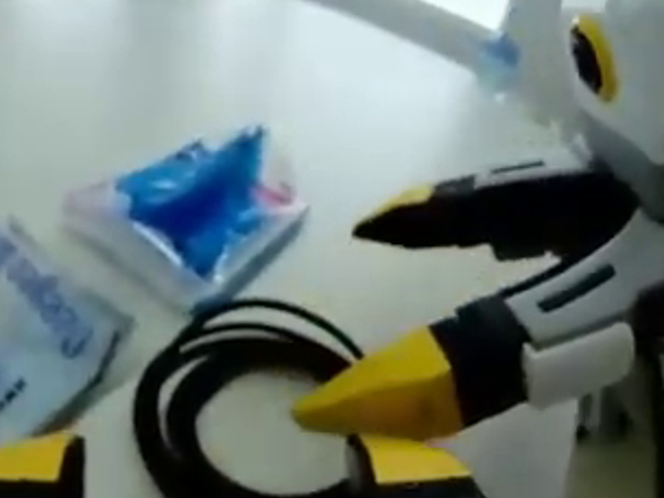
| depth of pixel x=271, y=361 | 21.0 cm |
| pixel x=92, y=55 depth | 46.2 cm |
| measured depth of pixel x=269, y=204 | 30.3 cm |
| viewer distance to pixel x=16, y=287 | 16.8 cm |
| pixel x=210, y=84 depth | 49.1 cm |
